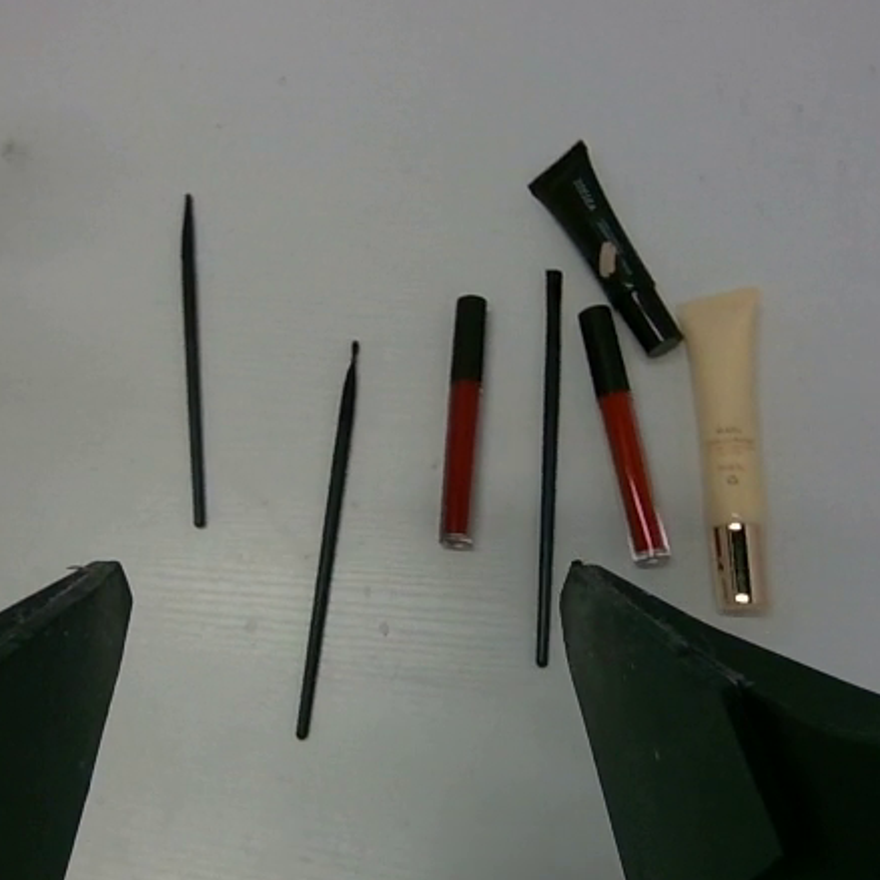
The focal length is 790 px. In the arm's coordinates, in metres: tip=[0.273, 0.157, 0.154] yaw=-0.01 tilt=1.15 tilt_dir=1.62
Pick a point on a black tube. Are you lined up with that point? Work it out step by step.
Black tube: at (604, 247)
Where the gripper would land if lowered straight down: (408, 643)
Gap right in the picture: about 0.083 m
Gap up in the picture: about 0.152 m
Picture right, in the arm's axes = (cos(yaw), sin(yaw)) = (cos(-0.01), sin(-0.01)) = (1.000, -0.010)
Picture up, in the arm's axes = (-sin(yaw), cos(yaw)) = (0.010, 1.000)
Move = gap right * picture right + gap up * picture up = 0.083 * (1.000, -0.010) + 0.152 * (0.010, 1.000) = (0.085, 0.151) m
Target = tip + move = (0.273, 0.157) + (0.085, 0.151) = (0.358, 0.308) m
Distance to move = sqrt(0.085^2 + 0.151^2) = 0.173 m
Lined up (within 0.02 m)? 0.173 >= 0.02, so no
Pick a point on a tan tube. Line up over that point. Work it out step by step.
Tan tube: at (728, 450)
Where the gripper would land if lowered straight down: (408, 643)
Gap right in the picture: about 0.119 m
Gap up in the picture: about 0.066 m
Picture right, in the arm's axes = (cos(yaw), sin(yaw)) = (cos(-0.01), sin(-0.01)) = (1.000, -0.010)
Picture up, in the arm's axes = (-sin(yaw), cos(yaw)) = (0.010, 1.000)
Move = gap right * picture right + gap up * picture up = 0.119 * (1.000, -0.010) + 0.066 * (0.010, 1.000) = (0.120, 0.065) m
Target = tip + move = (0.273, 0.157) + (0.120, 0.065) = (0.393, 0.222) m
Distance to move = sqrt(0.120^2 + 0.065^2) = 0.136 m
Lined up before moving (within 0.02 m)? 0.136 >= 0.02, so no
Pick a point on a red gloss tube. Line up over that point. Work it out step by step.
Red gloss tube: at (462, 423)
Where the gripper would land if lowered straight down: (408, 643)
Gap right in the picture: about 0.024 m
Gap up in the picture: about 0.082 m
Picture right, in the arm's axes = (cos(yaw), sin(yaw)) = (cos(-0.01), sin(-0.01)) = (1.000, -0.010)
Picture up, in the arm's axes = (-sin(yaw), cos(yaw)) = (0.010, 1.000)
Move = gap right * picture right + gap up * picture up = 0.024 * (1.000, -0.010) + 0.082 * (0.010, 1.000) = (0.025, 0.082) m
Target = tip + move = (0.273, 0.157) + (0.025, 0.082) = (0.298, 0.239) m
Distance to move = sqrt(0.025^2 + 0.082^2) = 0.086 m
Lined up before moving (within 0.02 m)? 0.086 >= 0.02, so no
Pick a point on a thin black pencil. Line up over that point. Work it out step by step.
Thin black pencil: at (191, 363)
Where the gripper would land if lowered straight down: (408, 643)
Gap right in the picture: about -0.091 m
Gap up in the picture: about 0.121 m
Picture right, in the arm's axes = (cos(yaw), sin(yaw)) = (cos(-0.01), sin(-0.01)) = (1.000, -0.010)
Picture up, in the arm's axes = (-sin(yaw), cos(yaw)) = (0.010, 1.000)
Move = gap right * picture right + gap up * picture up = -0.091 * (1.000, -0.010) + 0.121 * (0.010, 1.000) = (-0.090, 0.122) m
Target = tip + move = (0.273, 0.157) + (-0.090, 0.122) = (0.183, 0.279) m
Distance to move = sqrt((-0.090)^2 + 0.122^2) = 0.152 m
Lined up before moving (within 0.02 m)? 0.152 >= 0.02, so no
